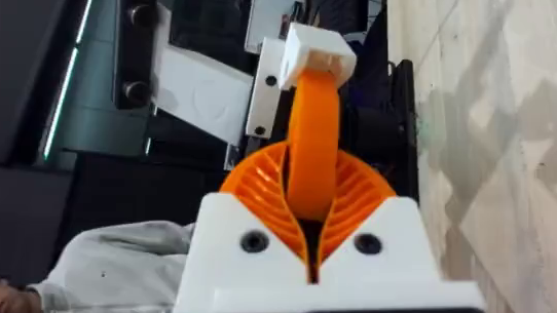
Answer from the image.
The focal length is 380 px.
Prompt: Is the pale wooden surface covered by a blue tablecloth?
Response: No, it's bare

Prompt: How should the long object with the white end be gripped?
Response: Around its long middle section, gently but firmly

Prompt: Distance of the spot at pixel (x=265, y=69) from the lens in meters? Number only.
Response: 0.274

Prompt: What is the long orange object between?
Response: The two ribbed gripper fingers

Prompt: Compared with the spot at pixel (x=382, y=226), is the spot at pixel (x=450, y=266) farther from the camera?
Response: Yes.

